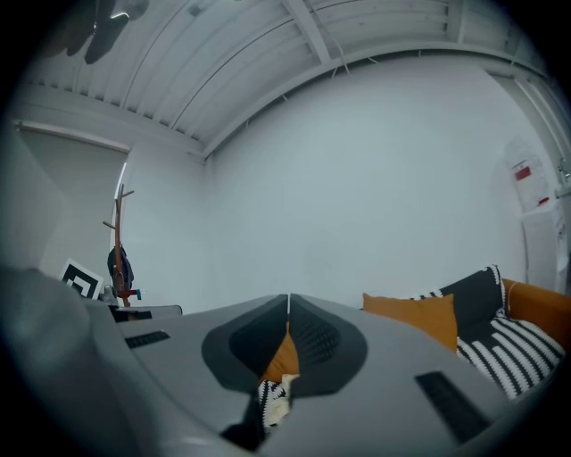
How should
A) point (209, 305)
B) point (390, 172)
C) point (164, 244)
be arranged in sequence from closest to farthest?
point (390, 172), point (164, 244), point (209, 305)

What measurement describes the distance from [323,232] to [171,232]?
141.6cm

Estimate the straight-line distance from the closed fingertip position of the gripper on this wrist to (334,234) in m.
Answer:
0.79

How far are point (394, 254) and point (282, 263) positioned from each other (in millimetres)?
751

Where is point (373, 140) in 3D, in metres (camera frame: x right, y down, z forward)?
(0.597, -0.611, 0.744)

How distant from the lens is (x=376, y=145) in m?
0.74

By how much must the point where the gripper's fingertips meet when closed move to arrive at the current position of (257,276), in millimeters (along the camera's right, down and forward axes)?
(-249, 355, 996)

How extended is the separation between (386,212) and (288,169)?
31.01 inches

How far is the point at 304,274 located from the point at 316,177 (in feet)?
2.29

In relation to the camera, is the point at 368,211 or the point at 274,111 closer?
the point at 368,211

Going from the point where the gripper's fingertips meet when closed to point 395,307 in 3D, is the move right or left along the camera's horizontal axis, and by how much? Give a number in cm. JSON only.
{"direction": "right", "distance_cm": 53.5}

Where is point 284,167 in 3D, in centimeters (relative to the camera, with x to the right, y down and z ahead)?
(-2.7, -51.5, 107.5)

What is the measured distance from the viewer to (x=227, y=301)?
1274mm

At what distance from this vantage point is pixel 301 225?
953mm

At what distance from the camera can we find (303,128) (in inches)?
40.19

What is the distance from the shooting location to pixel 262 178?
117.7cm

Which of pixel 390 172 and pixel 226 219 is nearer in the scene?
pixel 390 172

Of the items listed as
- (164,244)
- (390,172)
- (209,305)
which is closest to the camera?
(390,172)

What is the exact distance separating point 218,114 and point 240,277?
190.9 centimetres

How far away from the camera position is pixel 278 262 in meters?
1.01

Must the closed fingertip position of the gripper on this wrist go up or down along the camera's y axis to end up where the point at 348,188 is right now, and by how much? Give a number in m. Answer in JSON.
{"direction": "up", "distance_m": 0.313}

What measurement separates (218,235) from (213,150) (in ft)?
4.11

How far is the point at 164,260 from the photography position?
0.98 meters

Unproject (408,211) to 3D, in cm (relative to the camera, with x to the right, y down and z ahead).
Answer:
(70.5, -10.2, 62.9)

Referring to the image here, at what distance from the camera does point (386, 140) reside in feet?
2.29

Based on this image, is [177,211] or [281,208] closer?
[281,208]

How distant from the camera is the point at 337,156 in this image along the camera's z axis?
2.835ft
